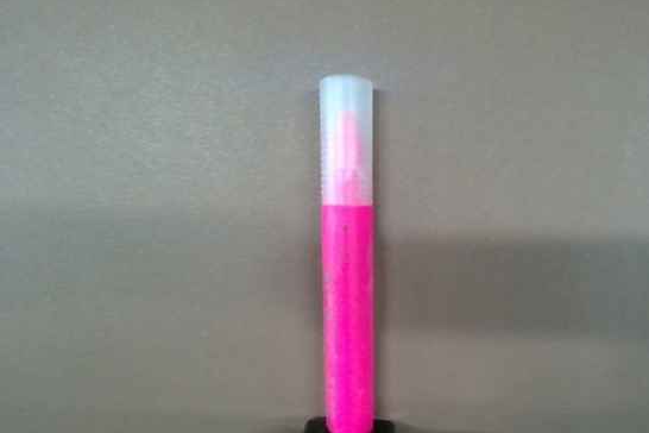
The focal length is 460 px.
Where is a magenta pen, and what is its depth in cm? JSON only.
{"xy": [347, 295], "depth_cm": 13.4}
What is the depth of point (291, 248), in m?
0.149
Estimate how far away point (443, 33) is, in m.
0.134
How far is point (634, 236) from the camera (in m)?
0.142
